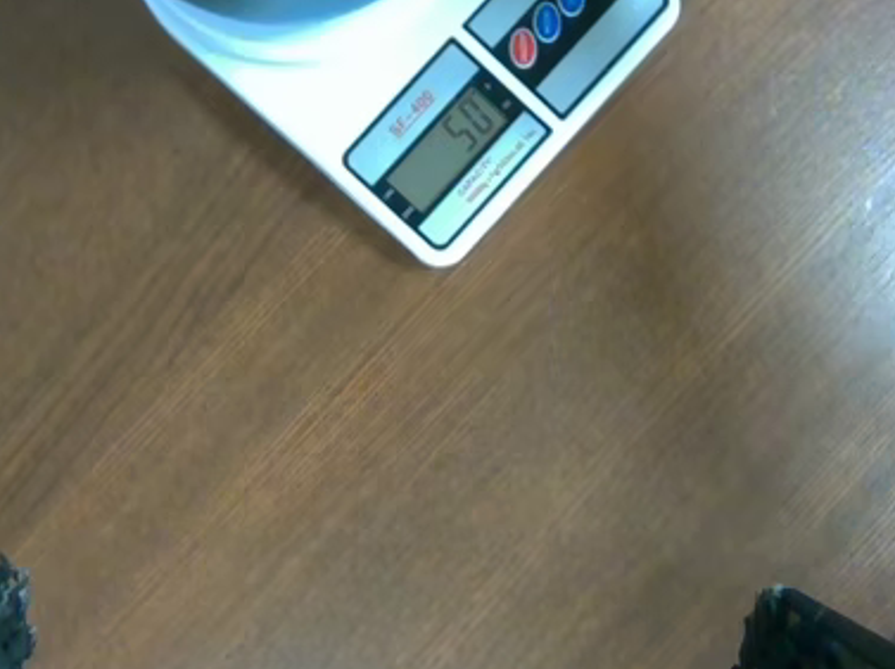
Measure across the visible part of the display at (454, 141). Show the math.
Real size ≈ 5.2 cm
Endpoints: (404, 195), (492, 102)
Size in pixels = √((492 - 404)² + (195 - 102)²) = 128 px
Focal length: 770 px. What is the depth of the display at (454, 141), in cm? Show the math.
Distance from the camera = focal length × real size / size in pixels = 770 × 5.2 / 128 = 31.3 cm
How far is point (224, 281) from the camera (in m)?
0.329
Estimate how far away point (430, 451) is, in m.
0.321
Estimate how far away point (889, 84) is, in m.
0.323
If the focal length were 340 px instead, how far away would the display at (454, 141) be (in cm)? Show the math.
Distance from the camera = focal length × real size / size in pixels = 340 × 5.2 / 128 = 13.8 cm
